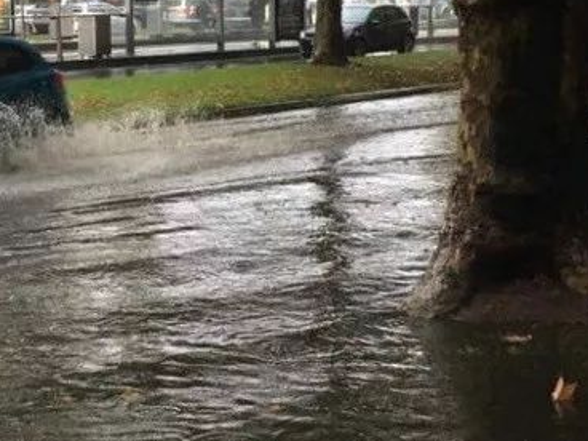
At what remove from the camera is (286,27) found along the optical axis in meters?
39.7

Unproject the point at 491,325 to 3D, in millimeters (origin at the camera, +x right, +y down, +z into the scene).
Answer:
(1095, 581, 7973)

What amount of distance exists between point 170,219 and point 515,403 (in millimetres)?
6185

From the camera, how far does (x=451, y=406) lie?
6.52 metres

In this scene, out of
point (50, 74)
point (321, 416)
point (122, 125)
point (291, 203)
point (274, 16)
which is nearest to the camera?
point (321, 416)

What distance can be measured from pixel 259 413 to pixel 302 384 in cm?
54

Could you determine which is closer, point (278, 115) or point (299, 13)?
point (278, 115)

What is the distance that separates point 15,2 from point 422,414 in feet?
103

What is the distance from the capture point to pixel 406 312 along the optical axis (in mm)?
8382

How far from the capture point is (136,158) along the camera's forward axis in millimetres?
17123

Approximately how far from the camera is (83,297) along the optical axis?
29.7 feet

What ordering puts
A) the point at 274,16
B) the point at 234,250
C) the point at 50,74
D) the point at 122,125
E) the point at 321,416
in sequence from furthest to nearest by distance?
the point at 274,16
the point at 122,125
the point at 50,74
the point at 234,250
the point at 321,416

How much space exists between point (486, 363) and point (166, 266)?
3445 millimetres

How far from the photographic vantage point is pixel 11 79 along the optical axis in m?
16.8

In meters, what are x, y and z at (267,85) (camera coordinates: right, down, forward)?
(-0.47, -2.42, 25.86)

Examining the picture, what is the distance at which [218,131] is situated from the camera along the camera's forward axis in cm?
2059

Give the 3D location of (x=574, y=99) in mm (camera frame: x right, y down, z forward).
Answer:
(1574, -676, 8102)

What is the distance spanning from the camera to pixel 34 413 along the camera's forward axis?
6482mm

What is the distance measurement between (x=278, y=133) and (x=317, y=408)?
13761 mm

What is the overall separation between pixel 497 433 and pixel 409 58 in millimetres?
28995

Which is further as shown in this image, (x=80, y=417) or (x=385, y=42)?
(x=385, y=42)

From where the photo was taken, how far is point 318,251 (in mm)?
10595
